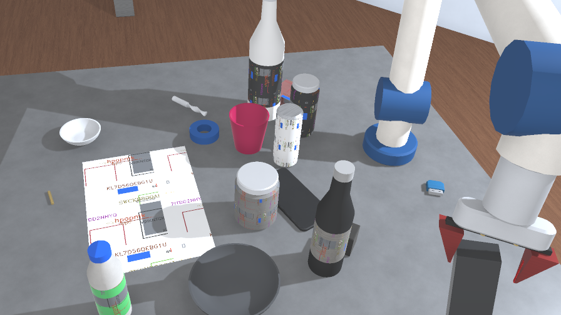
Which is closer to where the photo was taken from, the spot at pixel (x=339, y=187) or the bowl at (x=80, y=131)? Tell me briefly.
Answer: Pretty sure it's the spot at pixel (x=339, y=187).
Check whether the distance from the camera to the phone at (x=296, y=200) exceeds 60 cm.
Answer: Yes.
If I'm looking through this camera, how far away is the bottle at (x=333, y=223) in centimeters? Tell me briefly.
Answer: Approximately 78.0 cm.
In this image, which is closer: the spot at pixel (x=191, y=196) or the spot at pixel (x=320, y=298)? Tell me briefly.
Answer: The spot at pixel (x=320, y=298) is the nearer one.
